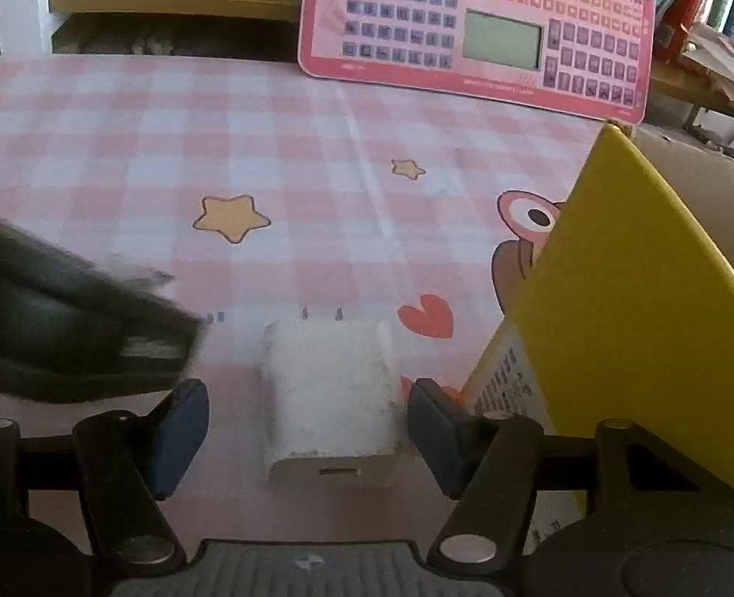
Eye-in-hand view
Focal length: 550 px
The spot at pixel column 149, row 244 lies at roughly 222 millimeters from the camera.
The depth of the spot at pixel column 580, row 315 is 131 millimeters.
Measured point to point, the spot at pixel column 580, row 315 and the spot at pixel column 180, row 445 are 99 millimeters apart.
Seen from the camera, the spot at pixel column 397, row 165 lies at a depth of 303 millimeters.
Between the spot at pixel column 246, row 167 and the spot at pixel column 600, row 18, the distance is 332 millimeters.
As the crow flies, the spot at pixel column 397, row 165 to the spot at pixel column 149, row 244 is 146 millimeters.
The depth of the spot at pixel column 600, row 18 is 389 millimeters.
